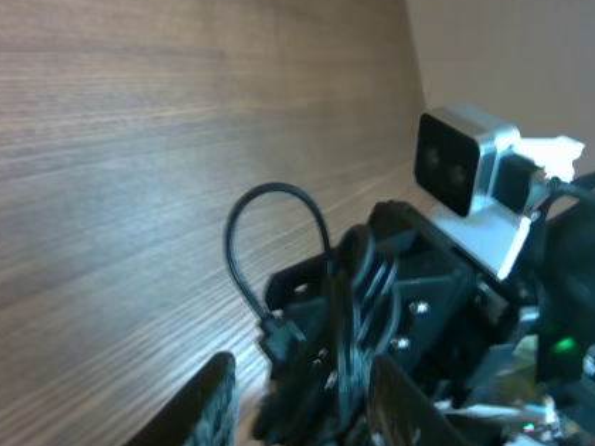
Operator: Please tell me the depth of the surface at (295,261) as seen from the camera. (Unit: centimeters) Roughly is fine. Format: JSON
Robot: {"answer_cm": 46}
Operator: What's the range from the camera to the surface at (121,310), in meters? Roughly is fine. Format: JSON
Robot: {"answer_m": 0.30}
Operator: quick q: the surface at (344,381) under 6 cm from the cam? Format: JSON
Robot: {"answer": false}
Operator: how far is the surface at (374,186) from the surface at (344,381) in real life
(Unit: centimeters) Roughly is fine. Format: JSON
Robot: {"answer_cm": 52}
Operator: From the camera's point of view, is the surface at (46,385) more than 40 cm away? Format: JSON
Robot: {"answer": false}
